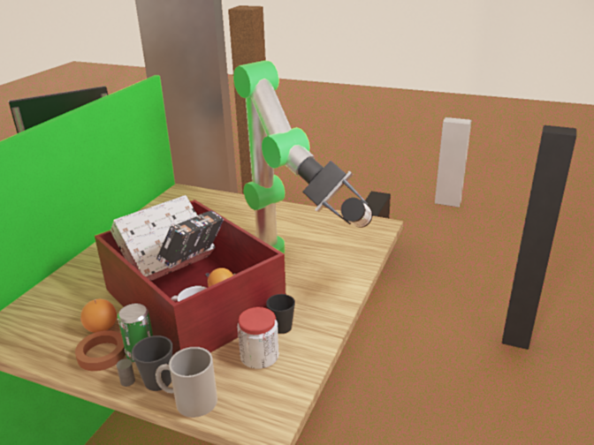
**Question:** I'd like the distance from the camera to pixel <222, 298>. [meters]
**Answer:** 1.27 m

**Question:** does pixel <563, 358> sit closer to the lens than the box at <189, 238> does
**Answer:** no

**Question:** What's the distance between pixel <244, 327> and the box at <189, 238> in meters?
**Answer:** 0.26 m

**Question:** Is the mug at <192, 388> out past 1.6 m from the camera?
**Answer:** no

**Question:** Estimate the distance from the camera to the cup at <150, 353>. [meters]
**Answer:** 1.23 m

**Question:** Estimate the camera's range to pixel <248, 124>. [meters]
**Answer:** 1.48 m

